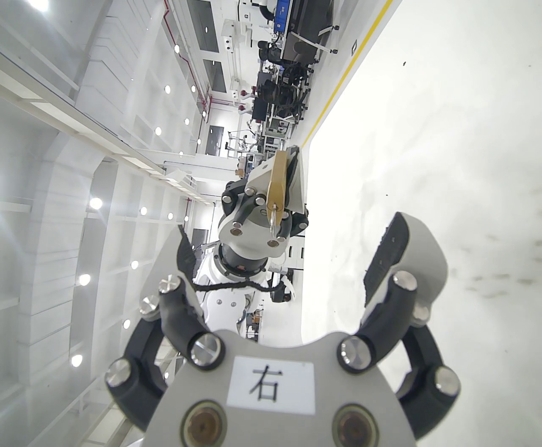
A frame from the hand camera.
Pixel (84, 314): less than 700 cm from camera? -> yep
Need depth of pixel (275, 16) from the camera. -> 232.6 cm
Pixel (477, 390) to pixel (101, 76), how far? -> 452.6 cm
